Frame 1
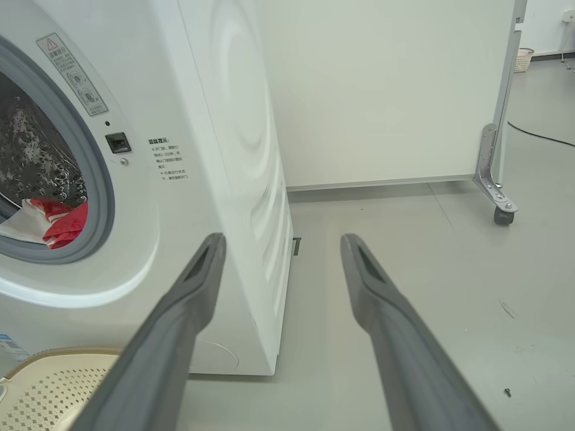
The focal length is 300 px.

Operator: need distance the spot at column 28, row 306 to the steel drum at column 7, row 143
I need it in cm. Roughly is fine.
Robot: 30 centimetres
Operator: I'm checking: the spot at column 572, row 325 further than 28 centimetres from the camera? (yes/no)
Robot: yes
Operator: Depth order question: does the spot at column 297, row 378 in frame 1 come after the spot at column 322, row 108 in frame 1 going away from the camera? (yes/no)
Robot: no
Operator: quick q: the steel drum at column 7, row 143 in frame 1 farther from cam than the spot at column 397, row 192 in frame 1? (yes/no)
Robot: no
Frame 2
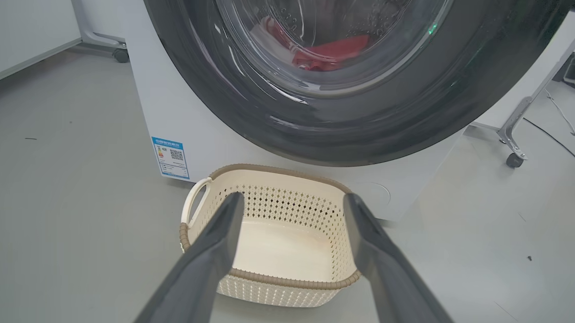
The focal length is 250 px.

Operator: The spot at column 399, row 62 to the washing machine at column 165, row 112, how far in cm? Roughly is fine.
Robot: 42 centimetres
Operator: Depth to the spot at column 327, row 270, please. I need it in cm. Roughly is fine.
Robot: 49 centimetres
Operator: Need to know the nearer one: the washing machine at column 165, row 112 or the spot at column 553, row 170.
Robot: the washing machine at column 165, row 112
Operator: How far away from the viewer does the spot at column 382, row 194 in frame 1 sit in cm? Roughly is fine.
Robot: 108 centimetres
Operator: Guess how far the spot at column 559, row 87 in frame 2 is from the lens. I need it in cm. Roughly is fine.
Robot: 222 centimetres
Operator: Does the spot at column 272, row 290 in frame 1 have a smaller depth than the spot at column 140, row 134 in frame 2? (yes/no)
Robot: yes
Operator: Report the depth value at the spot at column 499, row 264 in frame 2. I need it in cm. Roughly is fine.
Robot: 57 centimetres
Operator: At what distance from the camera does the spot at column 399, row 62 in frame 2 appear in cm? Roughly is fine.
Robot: 38 centimetres
